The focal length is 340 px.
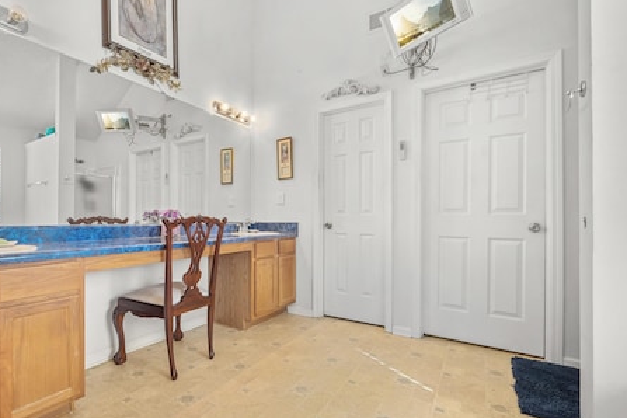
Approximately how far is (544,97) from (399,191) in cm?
109

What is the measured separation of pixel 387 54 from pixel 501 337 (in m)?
2.35

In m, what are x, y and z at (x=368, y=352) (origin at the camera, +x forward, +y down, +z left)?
(2.41, 1.01, -0.36)

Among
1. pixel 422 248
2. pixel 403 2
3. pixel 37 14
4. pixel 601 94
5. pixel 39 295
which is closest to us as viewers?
pixel 39 295

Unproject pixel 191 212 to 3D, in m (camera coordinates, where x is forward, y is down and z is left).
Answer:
(2.84, 0.03, 1.10)

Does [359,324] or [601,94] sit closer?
[601,94]

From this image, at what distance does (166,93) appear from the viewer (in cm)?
257

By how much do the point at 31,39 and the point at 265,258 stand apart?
7.17ft

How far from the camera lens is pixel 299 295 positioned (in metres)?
3.30

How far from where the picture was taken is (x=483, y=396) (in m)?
1.92

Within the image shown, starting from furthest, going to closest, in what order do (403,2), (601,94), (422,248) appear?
(422,248)
(403,2)
(601,94)

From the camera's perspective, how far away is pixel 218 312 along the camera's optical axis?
285cm

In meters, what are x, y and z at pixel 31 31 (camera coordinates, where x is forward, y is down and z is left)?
(1.71, -1.02, 1.61)

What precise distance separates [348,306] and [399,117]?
1.70m

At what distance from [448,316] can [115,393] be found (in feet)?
7.81

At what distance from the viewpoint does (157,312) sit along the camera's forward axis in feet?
6.10

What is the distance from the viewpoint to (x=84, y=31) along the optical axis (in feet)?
6.52

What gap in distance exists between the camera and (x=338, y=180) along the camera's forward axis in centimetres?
322

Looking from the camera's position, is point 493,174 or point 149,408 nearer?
point 149,408

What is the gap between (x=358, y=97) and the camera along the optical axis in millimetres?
3079

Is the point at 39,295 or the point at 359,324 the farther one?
the point at 359,324

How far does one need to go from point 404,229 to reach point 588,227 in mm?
1417

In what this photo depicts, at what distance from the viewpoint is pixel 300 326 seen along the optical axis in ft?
9.57
